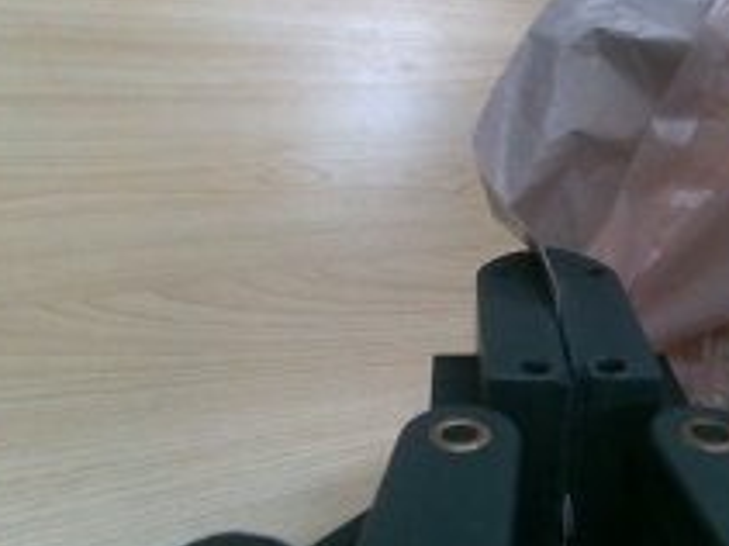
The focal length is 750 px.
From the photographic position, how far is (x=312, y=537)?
9.28 inches

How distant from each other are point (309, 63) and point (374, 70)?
0.036m

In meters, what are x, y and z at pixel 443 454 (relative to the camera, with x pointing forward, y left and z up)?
(0.066, -0.007, -0.016)

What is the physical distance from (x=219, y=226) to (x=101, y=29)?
12.1cm

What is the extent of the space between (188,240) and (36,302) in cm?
5.7

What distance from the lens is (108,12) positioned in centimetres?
36.0

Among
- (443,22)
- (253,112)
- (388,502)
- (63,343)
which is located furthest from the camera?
(443,22)

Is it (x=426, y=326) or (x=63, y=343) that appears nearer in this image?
(x=63, y=343)

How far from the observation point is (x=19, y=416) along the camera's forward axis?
0.236m

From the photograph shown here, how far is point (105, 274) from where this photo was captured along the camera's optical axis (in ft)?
0.897

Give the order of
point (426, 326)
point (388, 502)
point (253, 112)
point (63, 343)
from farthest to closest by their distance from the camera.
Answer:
point (253, 112) > point (426, 326) > point (63, 343) > point (388, 502)

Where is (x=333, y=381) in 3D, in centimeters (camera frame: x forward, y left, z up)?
(27.2, 1.0, -3.9)

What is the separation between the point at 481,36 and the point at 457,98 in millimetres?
73

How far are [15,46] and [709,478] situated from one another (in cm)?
33.7

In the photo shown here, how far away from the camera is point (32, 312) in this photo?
25.7cm

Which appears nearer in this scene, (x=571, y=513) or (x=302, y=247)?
(x=571, y=513)

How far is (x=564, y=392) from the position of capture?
8.0 cm

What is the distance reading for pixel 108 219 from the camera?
288 millimetres

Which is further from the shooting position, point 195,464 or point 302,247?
point 302,247

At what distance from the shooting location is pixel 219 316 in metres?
0.276

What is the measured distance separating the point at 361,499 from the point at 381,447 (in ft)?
0.067

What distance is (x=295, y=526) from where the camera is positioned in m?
0.236

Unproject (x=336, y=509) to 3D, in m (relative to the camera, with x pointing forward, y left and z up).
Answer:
(0.244, 0.008, -0.076)
